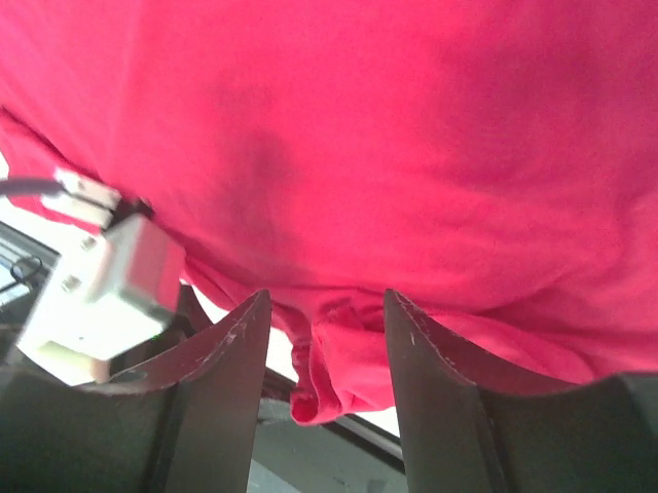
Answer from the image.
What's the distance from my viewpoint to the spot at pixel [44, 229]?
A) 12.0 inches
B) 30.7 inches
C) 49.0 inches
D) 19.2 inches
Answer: D
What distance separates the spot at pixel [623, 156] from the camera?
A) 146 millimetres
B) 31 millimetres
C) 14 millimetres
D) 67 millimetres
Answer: A
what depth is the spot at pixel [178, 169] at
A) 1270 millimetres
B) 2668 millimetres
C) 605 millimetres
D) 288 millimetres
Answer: D
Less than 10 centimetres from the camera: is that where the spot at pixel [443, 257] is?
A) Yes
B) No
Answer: B
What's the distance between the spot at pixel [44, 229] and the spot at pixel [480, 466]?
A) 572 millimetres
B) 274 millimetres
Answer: A
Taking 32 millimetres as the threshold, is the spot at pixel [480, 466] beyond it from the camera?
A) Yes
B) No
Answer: A
